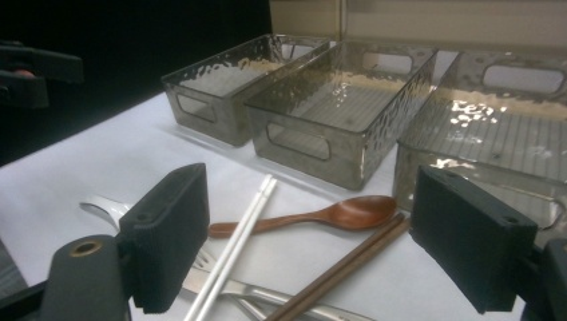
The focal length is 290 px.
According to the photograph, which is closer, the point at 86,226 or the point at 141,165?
the point at 86,226

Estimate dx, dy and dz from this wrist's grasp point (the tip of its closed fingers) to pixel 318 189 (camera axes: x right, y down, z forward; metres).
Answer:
(0.031, 0.025, 0.210)

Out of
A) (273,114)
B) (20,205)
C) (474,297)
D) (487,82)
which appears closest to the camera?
(474,297)

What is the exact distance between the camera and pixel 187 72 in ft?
1.540

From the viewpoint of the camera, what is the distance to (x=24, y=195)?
1.242ft

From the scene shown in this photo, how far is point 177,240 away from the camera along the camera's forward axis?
7.2 centimetres

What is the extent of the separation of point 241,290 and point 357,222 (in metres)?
0.118

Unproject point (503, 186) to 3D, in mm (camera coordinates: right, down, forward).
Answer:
(161, 19, 211)

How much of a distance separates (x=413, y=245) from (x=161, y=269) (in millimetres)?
241

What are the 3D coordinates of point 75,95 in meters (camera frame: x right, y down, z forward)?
(-0.354, -0.111, 0.491)

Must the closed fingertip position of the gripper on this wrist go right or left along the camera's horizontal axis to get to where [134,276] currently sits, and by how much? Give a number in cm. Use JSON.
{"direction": "left", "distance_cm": 4.1}

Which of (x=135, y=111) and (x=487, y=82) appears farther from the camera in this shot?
(x=135, y=111)

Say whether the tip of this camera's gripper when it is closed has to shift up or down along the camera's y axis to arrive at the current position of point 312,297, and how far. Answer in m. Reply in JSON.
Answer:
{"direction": "down", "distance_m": 0.098}

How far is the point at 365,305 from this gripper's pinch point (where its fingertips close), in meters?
0.158

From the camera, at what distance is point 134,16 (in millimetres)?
530

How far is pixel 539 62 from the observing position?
36.2cm

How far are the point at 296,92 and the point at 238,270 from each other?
0.264 meters

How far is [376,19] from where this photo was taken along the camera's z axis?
0.733m

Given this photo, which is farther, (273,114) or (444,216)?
(273,114)

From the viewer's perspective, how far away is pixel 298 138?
1.119ft

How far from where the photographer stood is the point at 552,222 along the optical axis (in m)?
0.208

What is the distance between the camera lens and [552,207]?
21.2 cm

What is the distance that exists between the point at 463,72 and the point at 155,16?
550 mm

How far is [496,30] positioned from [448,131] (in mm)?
434

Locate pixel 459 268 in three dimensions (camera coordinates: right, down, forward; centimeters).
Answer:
(4.4, 2.7, 7.3)

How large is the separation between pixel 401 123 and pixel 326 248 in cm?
19.4

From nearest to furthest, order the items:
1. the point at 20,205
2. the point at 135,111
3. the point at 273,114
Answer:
1. the point at 273,114
2. the point at 20,205
3. the point at 135,111
